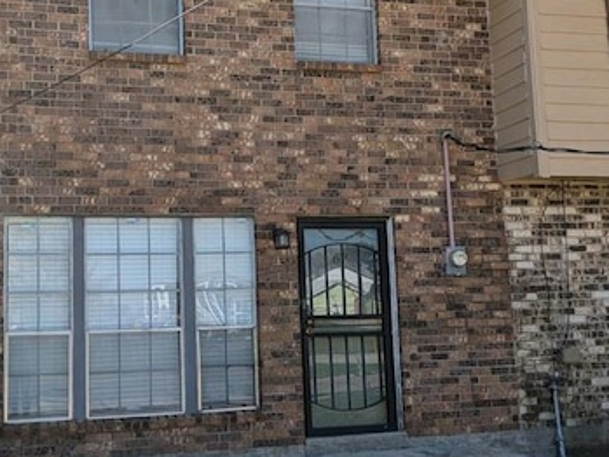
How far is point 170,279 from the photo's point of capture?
6.95 metres

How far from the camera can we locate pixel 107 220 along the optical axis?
22.3 ft

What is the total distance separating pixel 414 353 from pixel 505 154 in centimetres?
214

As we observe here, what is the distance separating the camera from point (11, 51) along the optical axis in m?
6.57

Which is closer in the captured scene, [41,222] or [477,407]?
[41,222]

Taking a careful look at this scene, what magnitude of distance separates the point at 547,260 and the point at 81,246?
4.52 metres

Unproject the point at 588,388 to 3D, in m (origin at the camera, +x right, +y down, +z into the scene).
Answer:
(2.75, 1.56, 8.16)

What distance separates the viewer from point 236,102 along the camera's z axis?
7.25 metres

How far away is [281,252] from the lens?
724cm

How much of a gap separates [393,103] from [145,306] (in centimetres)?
307

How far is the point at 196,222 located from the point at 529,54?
11.5ft

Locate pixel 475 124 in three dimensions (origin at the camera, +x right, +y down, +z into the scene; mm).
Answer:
(1665, -1022, 8124)

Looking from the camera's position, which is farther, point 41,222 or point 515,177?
point 515,177

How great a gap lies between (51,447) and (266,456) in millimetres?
1853

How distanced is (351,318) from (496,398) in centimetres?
159

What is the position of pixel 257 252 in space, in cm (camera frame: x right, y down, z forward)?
(-43, 21, 718)

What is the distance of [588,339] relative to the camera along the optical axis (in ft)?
26.9

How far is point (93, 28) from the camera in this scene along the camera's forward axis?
699 centimetres

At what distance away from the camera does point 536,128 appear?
768cm

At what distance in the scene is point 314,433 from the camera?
7.35 metres
